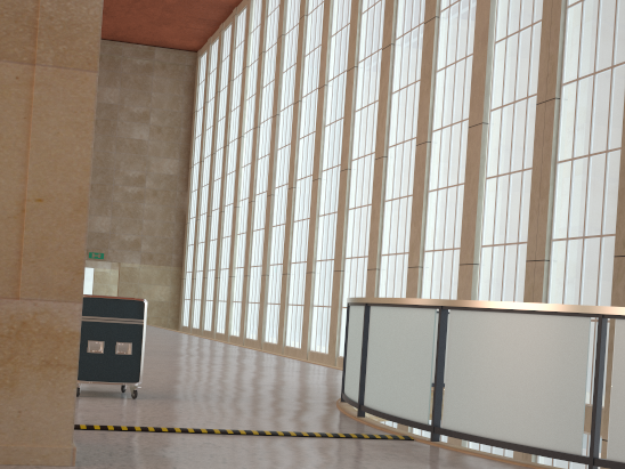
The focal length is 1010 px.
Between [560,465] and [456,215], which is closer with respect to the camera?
[560,465]

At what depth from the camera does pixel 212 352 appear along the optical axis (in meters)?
31.8

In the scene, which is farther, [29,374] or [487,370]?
[487,370]

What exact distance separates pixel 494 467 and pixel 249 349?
82.6 ft

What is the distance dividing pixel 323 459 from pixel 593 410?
2.82 meters

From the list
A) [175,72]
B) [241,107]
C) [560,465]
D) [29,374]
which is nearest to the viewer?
[29,374]

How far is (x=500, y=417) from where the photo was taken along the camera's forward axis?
11.3m

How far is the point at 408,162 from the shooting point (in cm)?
3008

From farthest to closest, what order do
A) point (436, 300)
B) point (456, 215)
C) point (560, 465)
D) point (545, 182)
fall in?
point (456, 215), point (545, 182), point (560, 465), point (436, 300)

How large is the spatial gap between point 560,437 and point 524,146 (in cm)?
1369

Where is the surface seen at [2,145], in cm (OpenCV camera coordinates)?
(-271, -78, 883)

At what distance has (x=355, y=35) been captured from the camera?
3529 cm

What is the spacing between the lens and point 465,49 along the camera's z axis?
27.1 metres

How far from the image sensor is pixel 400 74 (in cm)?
3125

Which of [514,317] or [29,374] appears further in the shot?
[514,317]

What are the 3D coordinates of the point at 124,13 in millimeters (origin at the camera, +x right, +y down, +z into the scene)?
(-10456, -12270, 56755)

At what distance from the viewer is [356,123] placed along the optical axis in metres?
34.8

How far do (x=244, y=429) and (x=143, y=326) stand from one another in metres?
3.48

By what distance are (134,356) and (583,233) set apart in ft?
33.4

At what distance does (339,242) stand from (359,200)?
1.94m

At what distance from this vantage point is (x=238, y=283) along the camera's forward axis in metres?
49.3

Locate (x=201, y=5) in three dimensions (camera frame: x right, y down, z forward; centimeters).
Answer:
(-594, -1215, 5444)

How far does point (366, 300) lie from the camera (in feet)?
47.9
